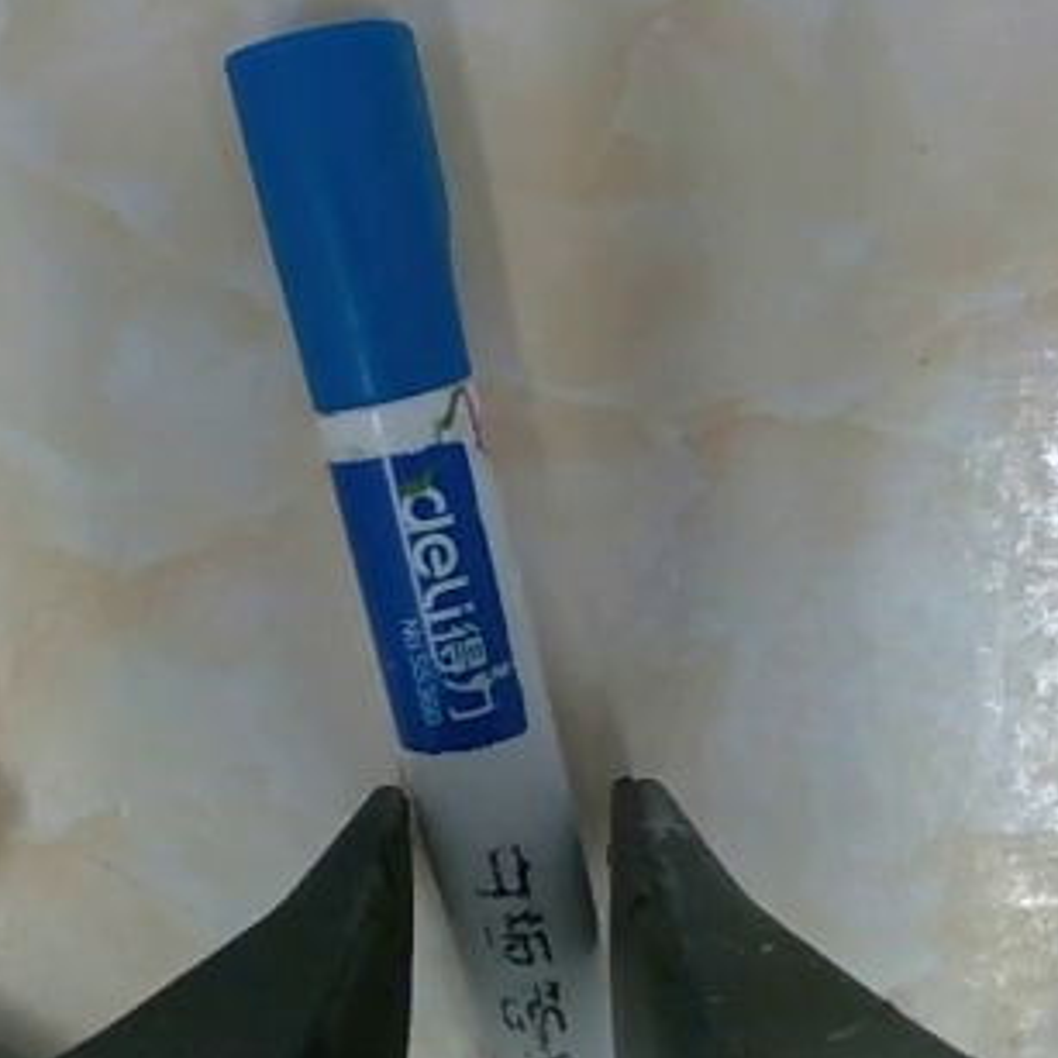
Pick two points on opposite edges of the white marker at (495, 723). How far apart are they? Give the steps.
True size ≈ 1.4 cm
Opposite edges: (401, 744), (549, 712)
Size in pixels = √((549 - 401)² + (744 - 712)²) = 151 px
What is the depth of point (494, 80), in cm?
13.4
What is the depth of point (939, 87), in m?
0.135
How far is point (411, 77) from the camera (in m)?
0.125
